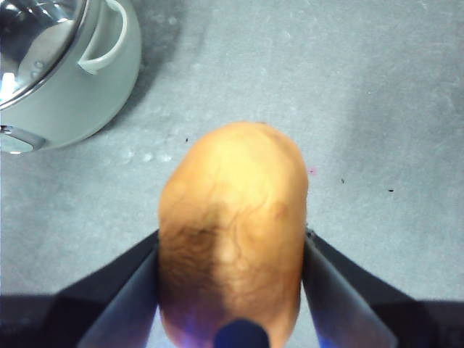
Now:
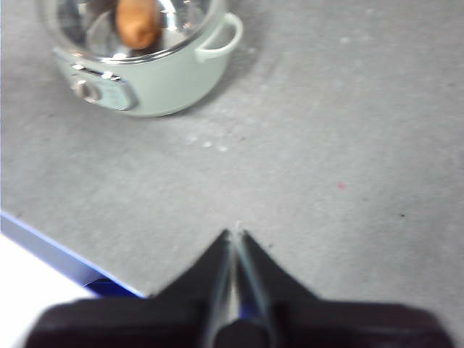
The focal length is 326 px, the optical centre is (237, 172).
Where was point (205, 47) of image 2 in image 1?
[89, 56]
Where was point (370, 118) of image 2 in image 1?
[334, 73]
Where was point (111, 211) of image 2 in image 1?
[62, 262]
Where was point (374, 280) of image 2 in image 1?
hidden
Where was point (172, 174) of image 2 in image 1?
[117, 203]
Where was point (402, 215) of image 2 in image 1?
[391, 190]
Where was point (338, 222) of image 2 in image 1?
[315, 216]
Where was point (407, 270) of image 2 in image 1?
[405, 257]
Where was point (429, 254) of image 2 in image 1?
[429, 231]
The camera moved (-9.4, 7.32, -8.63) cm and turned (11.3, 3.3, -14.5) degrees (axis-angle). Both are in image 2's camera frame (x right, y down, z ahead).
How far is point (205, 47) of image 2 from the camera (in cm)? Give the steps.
Match in image 1: (89, 56)
Lens distortion: small
With the camera's turn undone = (89, 56) rotated by (-11.3, -3.3, 14.5) degrees = (101, 88)
Disparity in x = 101 - 205 = -104 px
Pixels from centre = 101 - 237 = -136 px
Depth = (focal length * move right - pixels from centre * move ahead) / disparity = (326 * (-9.4) - (-136) * (-8.63)) / (-104) = (-3064.4 - 1173.68) / (-104) = -4238.08 / (-104) = 40.8 cm
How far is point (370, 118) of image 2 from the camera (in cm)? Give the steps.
Match in image 1: (334, 73)
Lens distortion: small
With the camera's turn undone = (334, 73) rotated by (-11.3, -3.3, 14.5) degrees = (324, 164)
Disparity in x = 324 - 370 = -46 px
Pixels from centre = 324 - 237 = 87 px
Depth = (focal length * move right - pixels from centre * move ahead) / disparity = (326 * (-9.4) - 87 * (-8.63)) / (-46) = (-3064.4 - (-750.81)) / (-46) = -2313.59 / (-46) = 50.3 cm
